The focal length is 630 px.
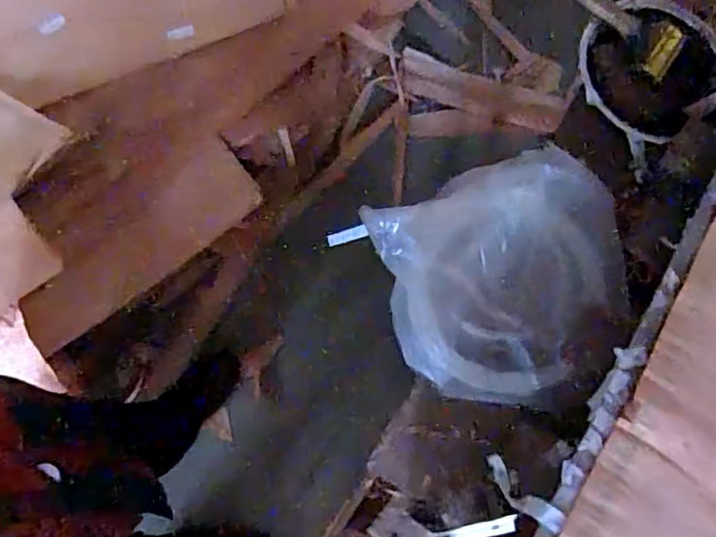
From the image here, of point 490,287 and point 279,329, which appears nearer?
point 490,287

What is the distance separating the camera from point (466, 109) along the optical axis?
147.0 centimetres

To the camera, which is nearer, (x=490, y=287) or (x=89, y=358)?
(x=490, y=287)

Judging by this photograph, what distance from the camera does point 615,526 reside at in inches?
16.62

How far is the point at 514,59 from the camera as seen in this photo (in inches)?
58.44

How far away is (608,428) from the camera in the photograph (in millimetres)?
445

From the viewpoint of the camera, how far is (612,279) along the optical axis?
571 mm

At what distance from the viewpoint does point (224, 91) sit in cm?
108.5

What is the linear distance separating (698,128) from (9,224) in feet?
2.621

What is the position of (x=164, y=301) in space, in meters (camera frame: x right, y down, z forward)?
(-0.347, 0.059, 1.147)

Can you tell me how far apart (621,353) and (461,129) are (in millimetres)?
1079

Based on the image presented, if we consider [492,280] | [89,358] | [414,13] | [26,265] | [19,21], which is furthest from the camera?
[414,13]

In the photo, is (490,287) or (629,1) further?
(629,1)

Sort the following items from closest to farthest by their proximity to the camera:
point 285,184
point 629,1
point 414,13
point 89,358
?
point 629,1, point 89,358, point 285,184, point 414,13

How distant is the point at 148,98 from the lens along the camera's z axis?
100.4 centimetres

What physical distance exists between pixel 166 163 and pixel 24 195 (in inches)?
10.24

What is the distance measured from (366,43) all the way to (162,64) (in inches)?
18.54

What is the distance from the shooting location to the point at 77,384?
3.575 feet

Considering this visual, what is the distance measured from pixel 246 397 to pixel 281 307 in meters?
0.182

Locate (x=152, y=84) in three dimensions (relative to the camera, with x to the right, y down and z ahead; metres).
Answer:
(-0.323, -0.290, 1.005)

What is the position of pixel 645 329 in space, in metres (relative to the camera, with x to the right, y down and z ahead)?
(0.219, 0.047, 0.473)

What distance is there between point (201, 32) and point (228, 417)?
682 mm

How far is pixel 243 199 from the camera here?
1.124 meters
